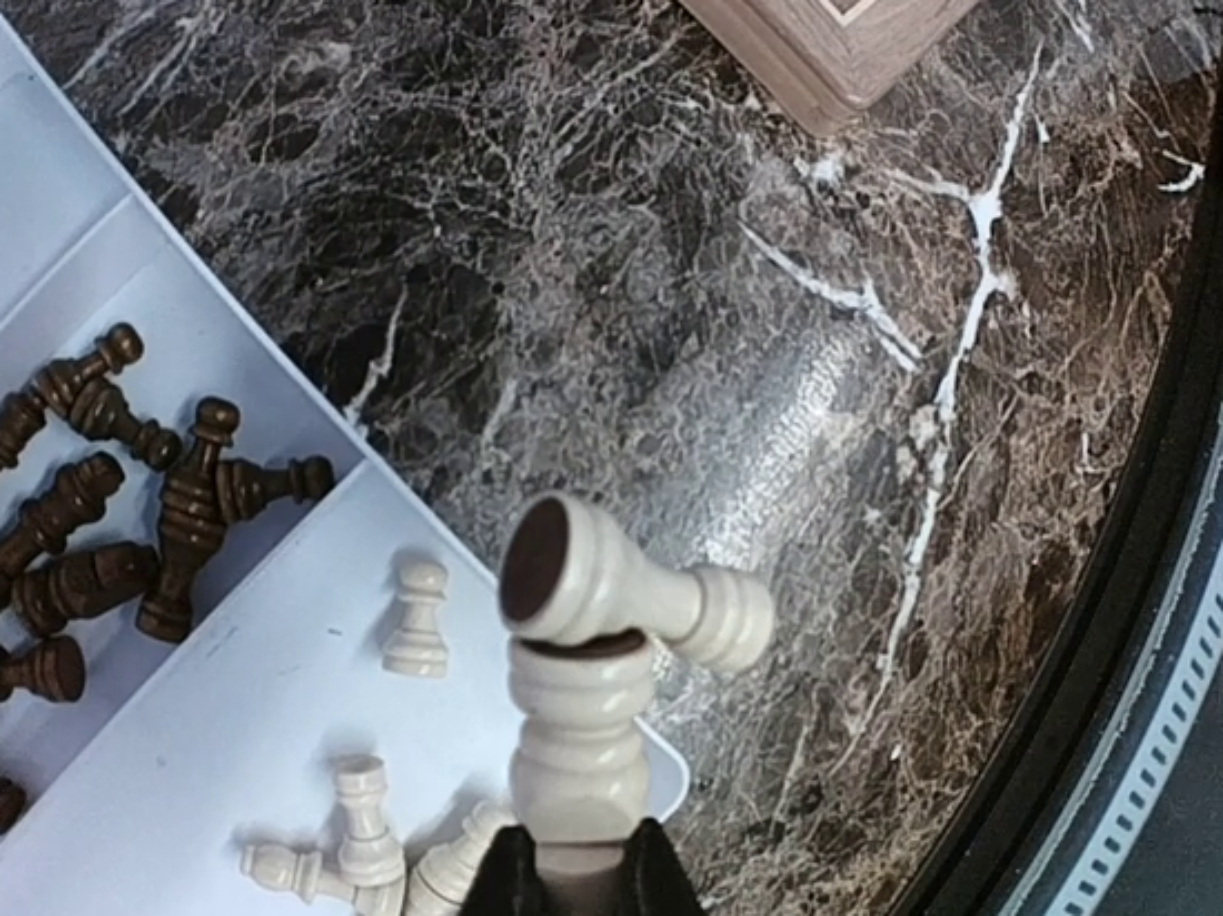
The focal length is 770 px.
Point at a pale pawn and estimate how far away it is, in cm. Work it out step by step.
Pixel: (414, 654)
Edge pixels: (415, 561), (415, 676)
Size in the image = 676 - 561 = 115 px
Real size ≈ 2.8 cm
Depth = focal length * real size / size in the image = 770 * 2.8 / 115 = 18.7 cm
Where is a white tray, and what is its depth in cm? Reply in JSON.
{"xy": [18, 243], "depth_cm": 16.2}
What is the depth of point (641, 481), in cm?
19.9
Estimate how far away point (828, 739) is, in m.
0.210
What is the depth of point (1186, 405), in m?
0.255
